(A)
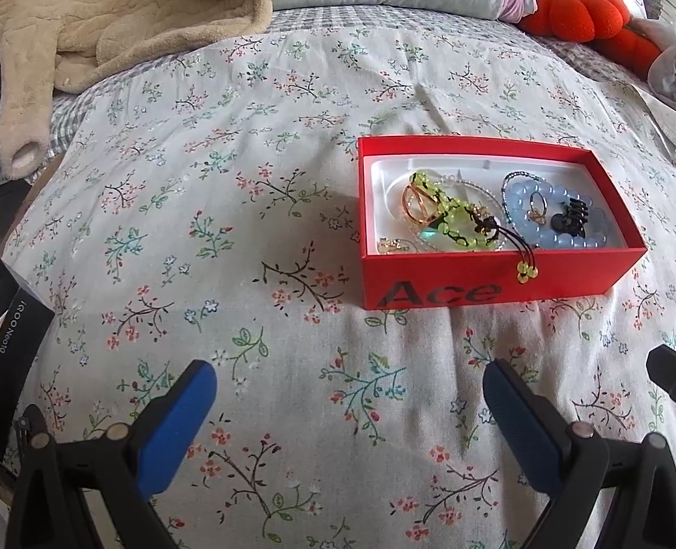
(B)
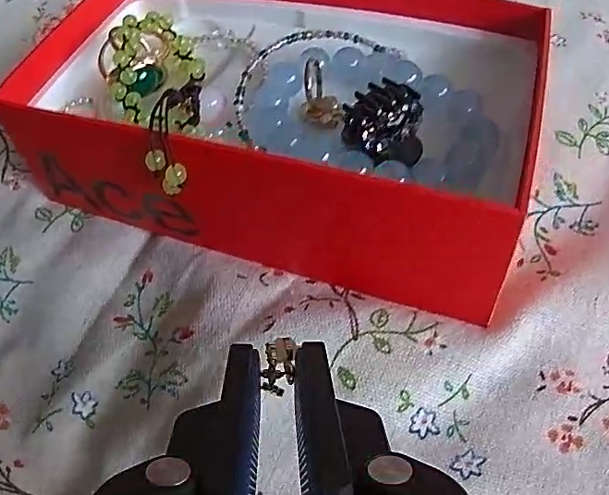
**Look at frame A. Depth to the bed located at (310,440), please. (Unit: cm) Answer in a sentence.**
It's roughly 14.8 centimeters from the lens.

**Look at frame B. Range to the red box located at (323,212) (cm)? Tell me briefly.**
15.0 centimeters from the camera.

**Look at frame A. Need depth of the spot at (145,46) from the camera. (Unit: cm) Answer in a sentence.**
The camera is 37.9 centimeters from the spot at (145,46).

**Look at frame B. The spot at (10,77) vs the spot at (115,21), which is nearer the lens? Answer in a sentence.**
That's the spot at (10,77).

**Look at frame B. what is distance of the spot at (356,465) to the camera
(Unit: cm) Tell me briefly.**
Close to 8.0 centimeters.

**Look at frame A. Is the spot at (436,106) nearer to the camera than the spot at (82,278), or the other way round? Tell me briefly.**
Going with the spot at (82,278).

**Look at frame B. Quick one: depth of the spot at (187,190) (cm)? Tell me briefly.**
16.7 centimeters from the camera.

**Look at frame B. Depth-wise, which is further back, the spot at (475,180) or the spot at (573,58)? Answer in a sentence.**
It's the spot at (573,58).

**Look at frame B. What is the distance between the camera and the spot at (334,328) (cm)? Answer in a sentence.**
Its depth is about 16.7 centimeters.

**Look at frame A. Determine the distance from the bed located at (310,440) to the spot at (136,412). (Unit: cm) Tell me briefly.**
Somewhere around 10.6 centimeters.

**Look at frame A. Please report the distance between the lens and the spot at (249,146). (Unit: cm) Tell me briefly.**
Roughly 26.9 centimeters from the viewpoint.

